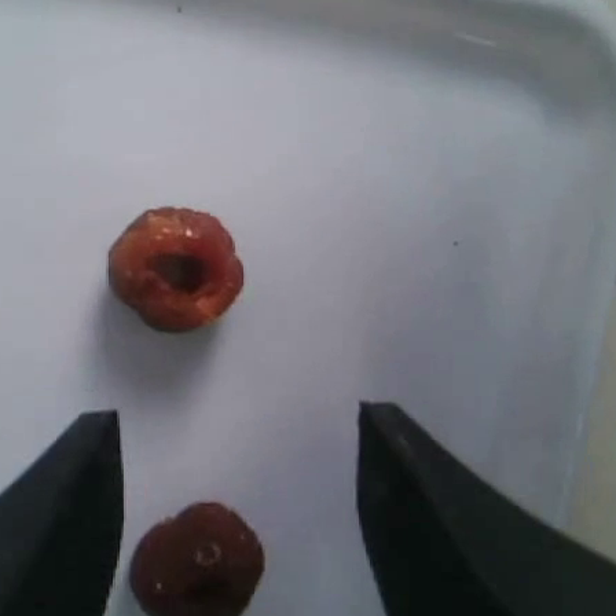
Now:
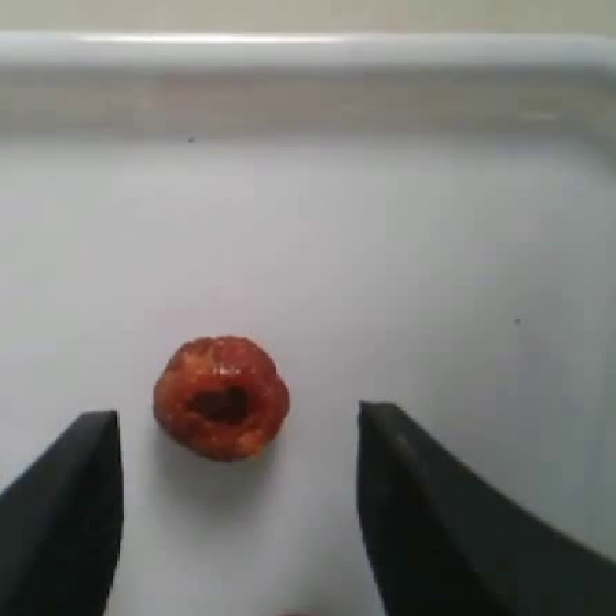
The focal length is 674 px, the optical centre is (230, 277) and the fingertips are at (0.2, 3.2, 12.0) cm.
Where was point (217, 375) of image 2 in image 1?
[181, 236]
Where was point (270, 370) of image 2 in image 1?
[230, 244]
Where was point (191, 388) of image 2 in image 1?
[154, 246]
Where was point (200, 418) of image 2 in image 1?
[157, 278]
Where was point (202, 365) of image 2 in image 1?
[168, 225]
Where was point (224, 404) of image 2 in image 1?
[184, 268]
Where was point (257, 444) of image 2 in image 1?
[211, 313]
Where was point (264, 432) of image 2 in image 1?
[220, 301]
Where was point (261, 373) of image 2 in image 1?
[223, 243]
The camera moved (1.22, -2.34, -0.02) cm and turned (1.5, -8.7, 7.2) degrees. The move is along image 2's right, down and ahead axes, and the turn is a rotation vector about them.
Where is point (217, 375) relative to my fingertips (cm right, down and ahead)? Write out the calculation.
In image 1: (181, 236)
Lens distortion: small
Corrected for the turn = (181, 236) rotated by (-1.5, 8.7, -7.2) degrees = (280, 254)
Parallax in y = 254 - 375 = -121 px
Pixels from centre = 254 - 277 = -23 px
Depth = (focal length · move down - pixels from centre · move ahead) / parallax = (674 · (-2.34) - (-23) · (-0.02)) / (-121) = (-1577.16 - 0.46) / (-121) = -1577.62 / (-121) = 13.0 cm
Right of the camera = (x - centre x) · depth / focal length = (217 - 230) · 13.0 / 674 = -0.3 cm
Down from the camera = (y - centre y) · depth / focal length = (375 - 277) · 13.0 / 674 = 1.9 cm
Offset = (right, down, depth) - fingertips = (-0.3, 1.9, 13.0) - (0.2, 3.2, 12.0) = (-0.5, -1.3, 1.0) cm
If I closed now, would that point be between the fingertips? no
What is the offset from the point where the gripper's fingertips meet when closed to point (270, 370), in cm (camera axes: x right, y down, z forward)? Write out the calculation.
In image 1: (230, 244)
Lens distortion: small
Corrected for the turn = (230, 244) rotated by (-1.5, 8.7, -7.2) degrees = (330, 255)
Parallax in y = 255 - 370 = -115 px
Pixels from centre = 255 - 277 = -22 px
Depth = (focal length · move down - pixels from centre · move ahead) / parallax = (674 · (-2.34) - (-22) · (-0.02)) / (-115) = (-1577.16 - 0.44) / (-115) = -1577.6 / (-115) = 13.7 cm
Right of the camera = (x - centre x) · depth / focal length = (270 - 230) · 13.7 / 674 = 0.8 cm
Down from the camera = (y - centre y) · depth / focal length = (370 - 277) · 13.7 / 674 = 1.9 cm
Offset = (right, down, depth) - fingertips = (0.8, 1.9, 13.7) - (0.2, 3.2, 12.0) = (0.6, -1.3, 1.7) cm
If I closed now, would that point be between the fingertips? no
